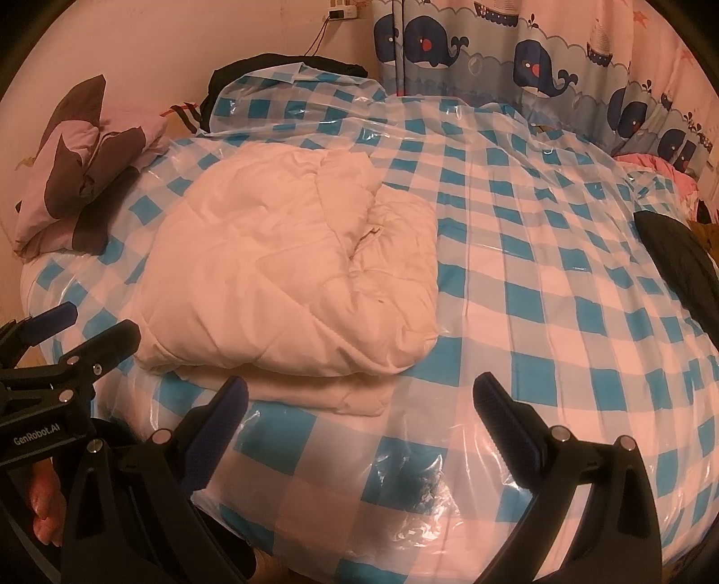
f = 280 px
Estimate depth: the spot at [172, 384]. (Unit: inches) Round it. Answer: 9 in.
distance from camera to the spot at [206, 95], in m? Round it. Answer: 0.68 m.
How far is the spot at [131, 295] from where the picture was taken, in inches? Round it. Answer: 12 in.
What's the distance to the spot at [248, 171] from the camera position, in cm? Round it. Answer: 25 cm.
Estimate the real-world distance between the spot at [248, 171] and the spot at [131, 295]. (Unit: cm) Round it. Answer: 25 cm.
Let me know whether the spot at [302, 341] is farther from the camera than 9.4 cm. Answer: Yes.
